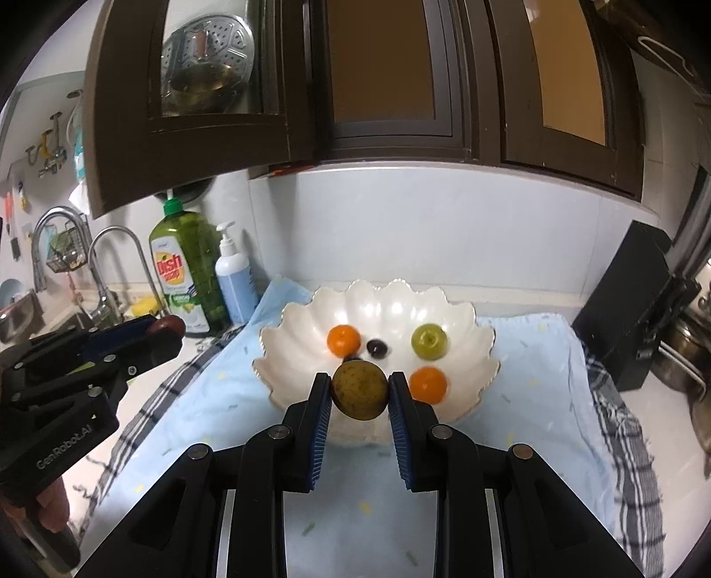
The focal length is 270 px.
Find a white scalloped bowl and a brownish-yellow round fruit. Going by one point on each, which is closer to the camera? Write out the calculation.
White scalloped bowl: at (389, 314), depth: about 42.0 cm
Brownish-yellow round fruit: at (359, 384), depth: about 11.0 cm
Compare the depths: 11.0 < 42.0
Closer: brownish-yellow round fruit
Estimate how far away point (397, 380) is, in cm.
11.1
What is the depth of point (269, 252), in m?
0.454
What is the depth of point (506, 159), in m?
0.358
